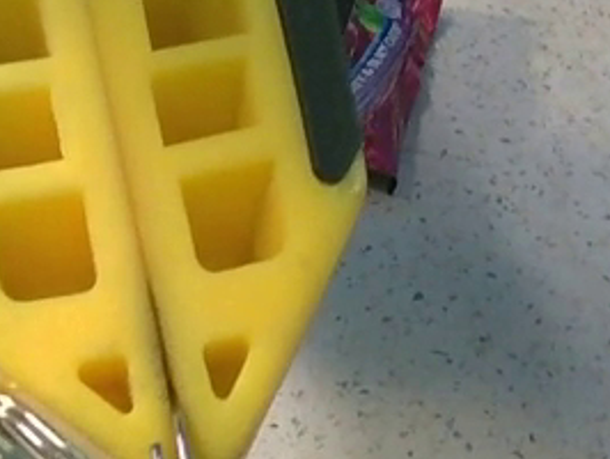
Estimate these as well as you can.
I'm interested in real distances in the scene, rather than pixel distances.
Prompt: How far is point column 260, row 299 located from point column 262, row 122? Reply in plain English.
Response: The distance is about 0.018m.

Prompt: What's the range from the camera to point column 434, row 324? Reply in plain English.
Response: Roughly 0.314m.

Prompt: Could you estimate how far point column 255, row 409 is from the camera? Reply in plain English.
Response: Roughly 0.091m.

